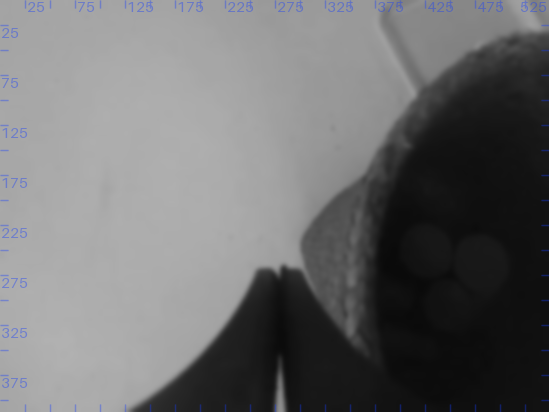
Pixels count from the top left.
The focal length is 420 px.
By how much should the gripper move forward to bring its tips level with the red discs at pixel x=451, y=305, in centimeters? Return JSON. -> {"answer_cm": 20.9}
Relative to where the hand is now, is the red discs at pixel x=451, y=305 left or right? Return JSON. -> {"answer": "right"}
